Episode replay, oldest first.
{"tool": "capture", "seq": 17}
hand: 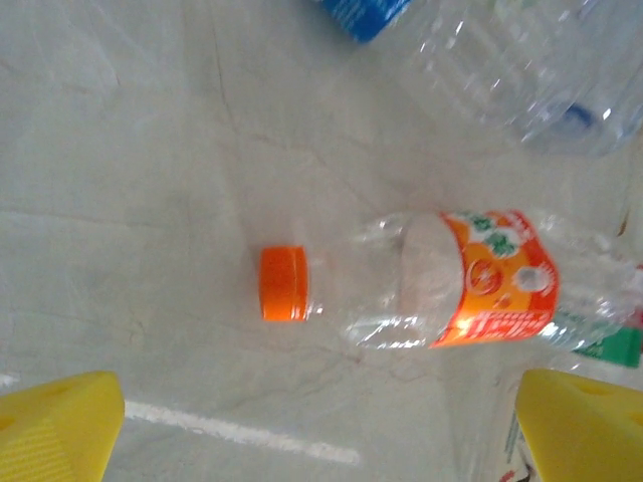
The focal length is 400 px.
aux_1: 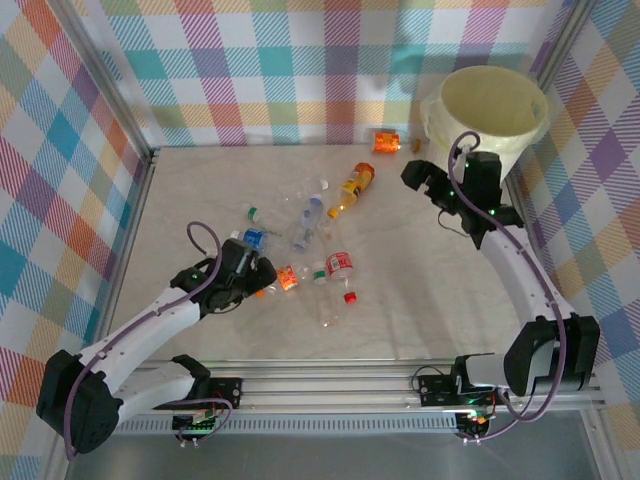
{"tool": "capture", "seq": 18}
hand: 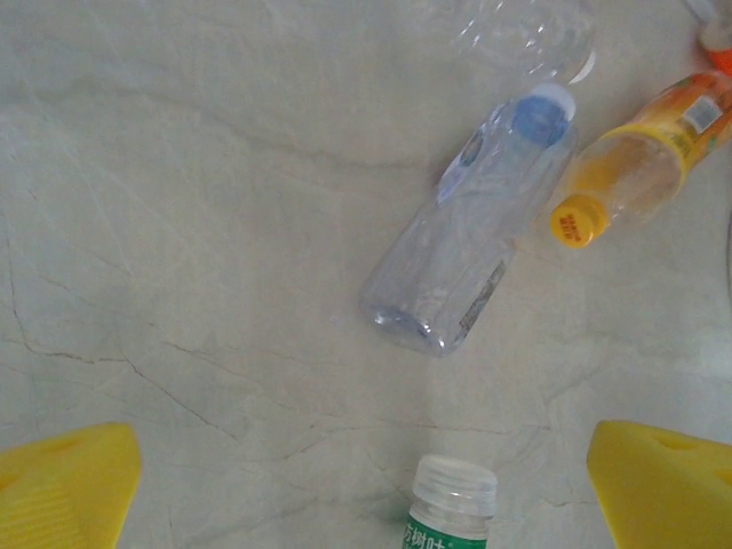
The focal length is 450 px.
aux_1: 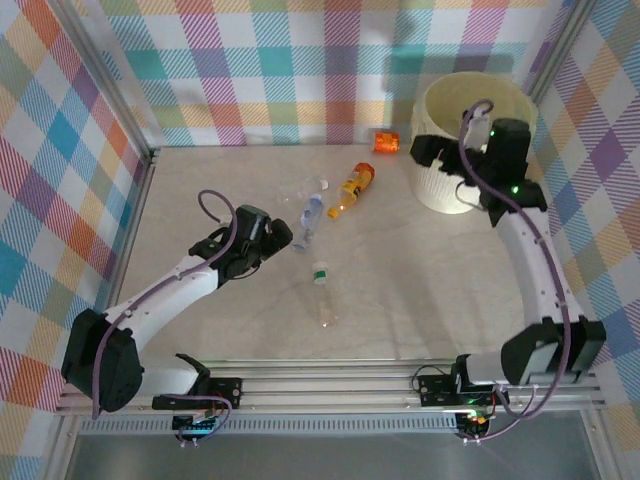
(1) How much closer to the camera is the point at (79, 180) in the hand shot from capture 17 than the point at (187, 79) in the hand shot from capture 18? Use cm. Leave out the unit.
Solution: 5.8
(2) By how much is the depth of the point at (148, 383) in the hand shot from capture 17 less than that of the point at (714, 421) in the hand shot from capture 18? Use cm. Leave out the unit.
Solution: 23.9
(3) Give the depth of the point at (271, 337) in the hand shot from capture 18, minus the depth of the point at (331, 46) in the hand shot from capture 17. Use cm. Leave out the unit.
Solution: 3.8
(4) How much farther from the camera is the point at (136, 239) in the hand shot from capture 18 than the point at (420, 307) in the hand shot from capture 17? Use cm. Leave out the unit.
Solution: 4.3
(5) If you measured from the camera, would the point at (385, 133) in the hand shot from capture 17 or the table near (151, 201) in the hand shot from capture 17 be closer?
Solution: table near (151, 201) in the hand shot from capture 17
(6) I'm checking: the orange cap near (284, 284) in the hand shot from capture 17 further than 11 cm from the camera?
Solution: yes
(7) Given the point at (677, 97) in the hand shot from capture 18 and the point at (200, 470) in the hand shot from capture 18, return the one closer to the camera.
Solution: point at (200, 470) in the hand shot from capture 18
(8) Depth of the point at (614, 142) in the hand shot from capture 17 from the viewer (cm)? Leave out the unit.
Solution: 18.0
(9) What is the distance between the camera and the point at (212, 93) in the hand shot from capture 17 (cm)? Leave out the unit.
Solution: 16.4
